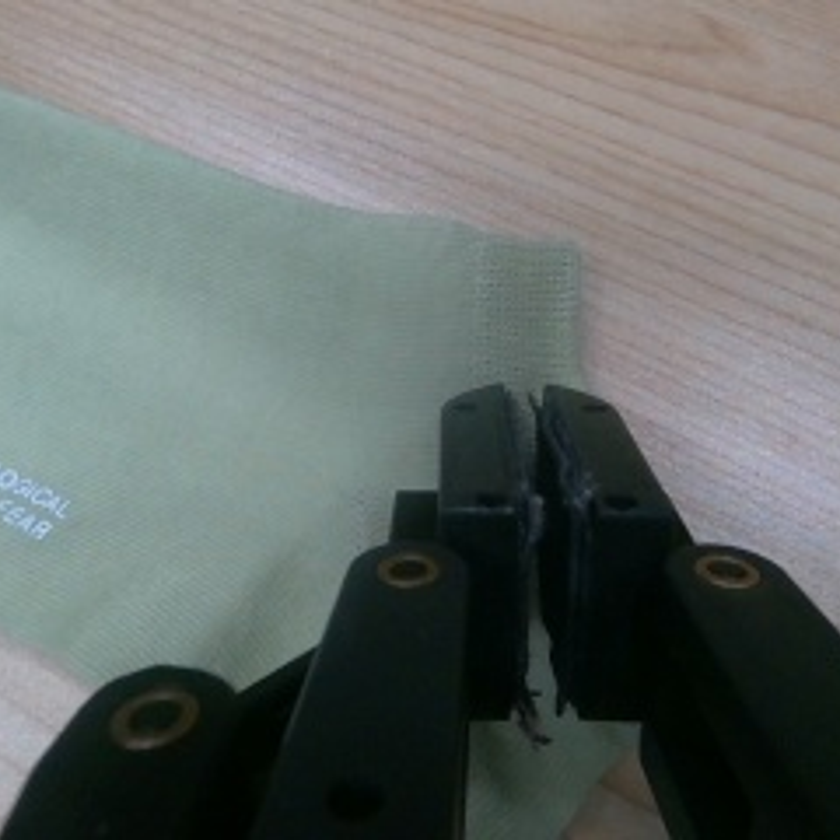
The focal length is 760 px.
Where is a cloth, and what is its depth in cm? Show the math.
Position in the image: (85, 362)
Edges: (16, 639), (156, 148)
Span in pixels = √((156 - 16)² + (639 - 148)²) = 511 px
Real span ≈ 6.8 cm
Depth = focal length × real span / span in pixels = 760 × 6.8 / 511 = 10.1 cm
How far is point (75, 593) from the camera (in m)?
0.089
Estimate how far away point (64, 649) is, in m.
0.088
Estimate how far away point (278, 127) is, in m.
0.131
